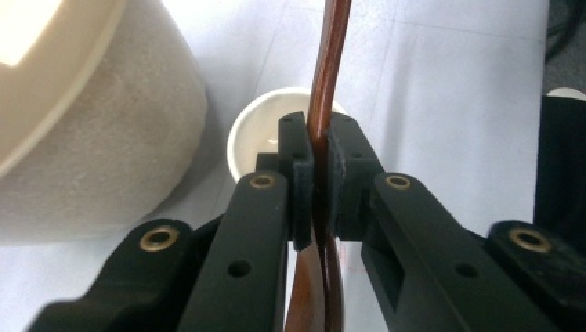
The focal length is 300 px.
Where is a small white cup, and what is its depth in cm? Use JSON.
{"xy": [253, 136], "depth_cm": 16.0}
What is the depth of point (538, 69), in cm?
21.1
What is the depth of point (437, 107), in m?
0.21
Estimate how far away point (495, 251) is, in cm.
6.1
